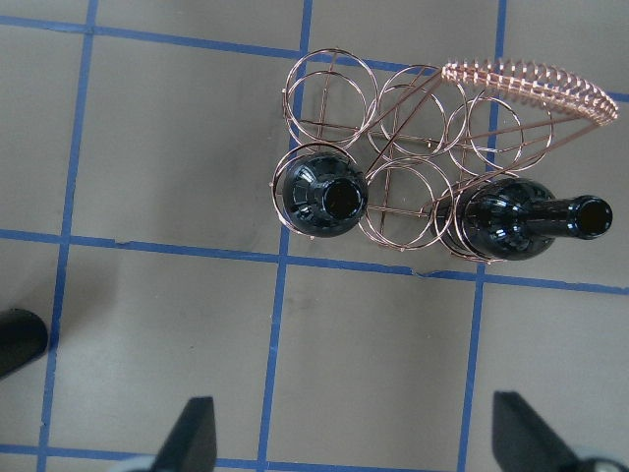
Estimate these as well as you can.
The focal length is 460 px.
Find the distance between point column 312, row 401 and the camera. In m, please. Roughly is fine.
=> Depth: 0.53 meters.
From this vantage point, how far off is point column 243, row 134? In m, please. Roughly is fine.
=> About 0.53 meters from the camera.
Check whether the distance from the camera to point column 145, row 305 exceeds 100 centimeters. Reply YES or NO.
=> NO
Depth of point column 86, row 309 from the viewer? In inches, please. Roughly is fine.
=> Its depth is about 20 inches.
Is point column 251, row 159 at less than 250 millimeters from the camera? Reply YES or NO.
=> NO
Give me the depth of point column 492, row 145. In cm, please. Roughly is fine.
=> Roughly 55 centimeters from the viewpoint.
